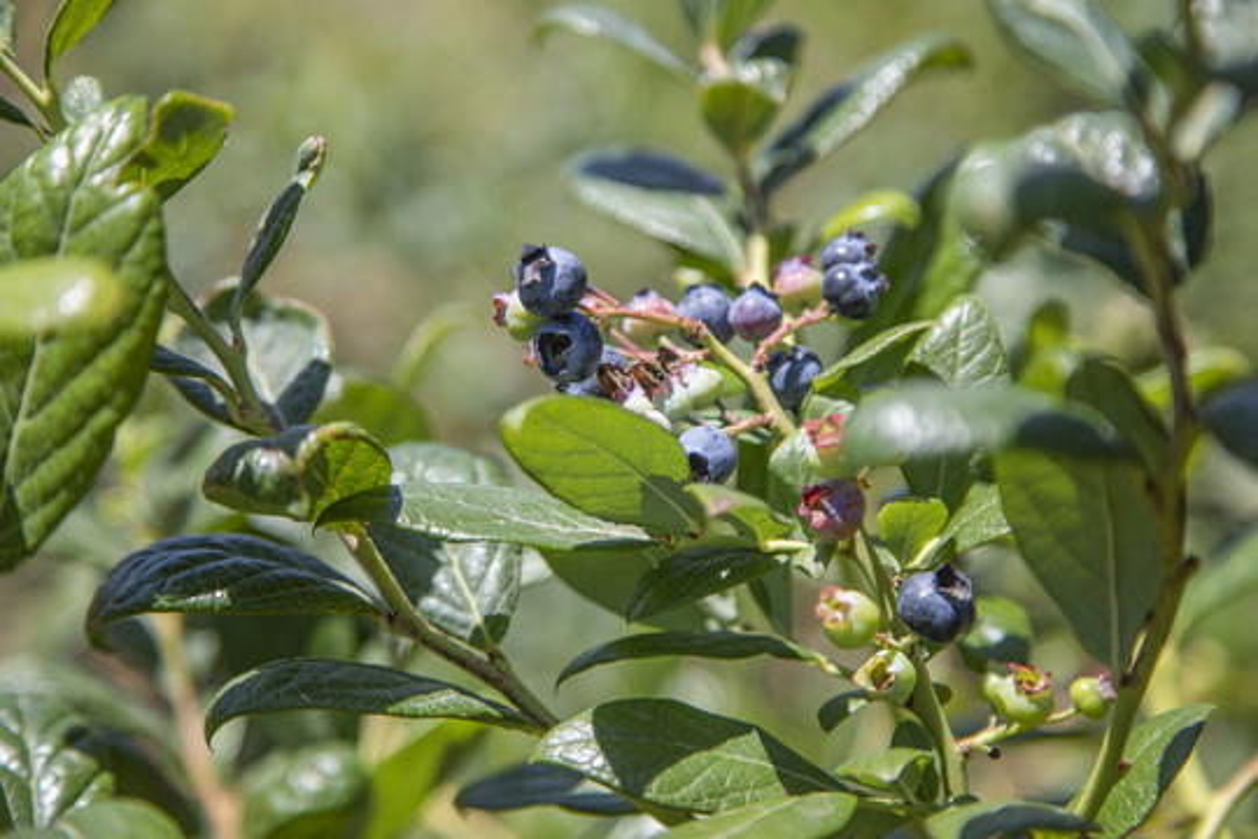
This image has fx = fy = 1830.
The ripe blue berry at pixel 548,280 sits 31.7 cm from the camera.
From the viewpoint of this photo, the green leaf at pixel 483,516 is 29.5 cm away.
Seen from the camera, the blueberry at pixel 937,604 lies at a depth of 30.0 cm.
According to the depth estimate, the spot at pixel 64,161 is 28.2 cm from the camera.
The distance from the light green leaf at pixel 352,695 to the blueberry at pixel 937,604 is 10.1 cm.
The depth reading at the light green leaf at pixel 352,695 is 31.5 cm.
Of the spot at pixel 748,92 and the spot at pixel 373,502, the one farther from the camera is the spot at pixel 748,92.
